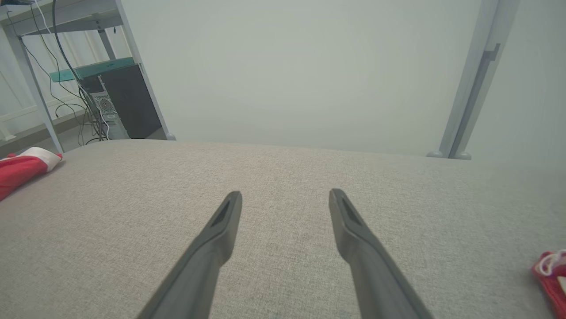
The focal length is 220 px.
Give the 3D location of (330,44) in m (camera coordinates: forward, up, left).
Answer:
(0.544, 0.339, -0.123)

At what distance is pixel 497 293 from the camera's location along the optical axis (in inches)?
6.08

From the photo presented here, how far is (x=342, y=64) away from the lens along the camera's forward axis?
1.842 ft

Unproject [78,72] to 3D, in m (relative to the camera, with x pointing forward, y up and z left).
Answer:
(1.131, 0.570, 1.090)

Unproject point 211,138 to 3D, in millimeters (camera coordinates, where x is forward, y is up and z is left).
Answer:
(844, 157, 271)

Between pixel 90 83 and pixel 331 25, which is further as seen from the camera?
pixel 90 83

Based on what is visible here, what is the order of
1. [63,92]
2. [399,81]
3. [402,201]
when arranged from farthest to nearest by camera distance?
1. [63,92]
2. [399,81]
3. [402,201]

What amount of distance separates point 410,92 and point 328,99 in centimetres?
20.6

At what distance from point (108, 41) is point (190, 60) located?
4.561 ft

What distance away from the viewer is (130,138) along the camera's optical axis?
1467 mm

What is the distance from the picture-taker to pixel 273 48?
0.594 metres

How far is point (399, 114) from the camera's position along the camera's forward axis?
581 millimetres

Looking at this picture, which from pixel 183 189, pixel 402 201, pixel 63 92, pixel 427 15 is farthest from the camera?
pixel 63 92

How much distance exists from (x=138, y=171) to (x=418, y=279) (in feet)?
1.302

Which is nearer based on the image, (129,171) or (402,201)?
(402,201)

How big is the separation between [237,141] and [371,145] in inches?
18.20

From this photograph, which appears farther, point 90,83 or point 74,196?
point 90,83

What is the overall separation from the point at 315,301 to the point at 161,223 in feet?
0.602

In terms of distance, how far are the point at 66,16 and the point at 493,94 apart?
1.490 m

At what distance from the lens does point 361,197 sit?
25.4 centimetres

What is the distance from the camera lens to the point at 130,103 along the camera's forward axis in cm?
146.0

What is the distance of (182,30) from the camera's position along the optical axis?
645 mm

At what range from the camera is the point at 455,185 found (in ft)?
0.876
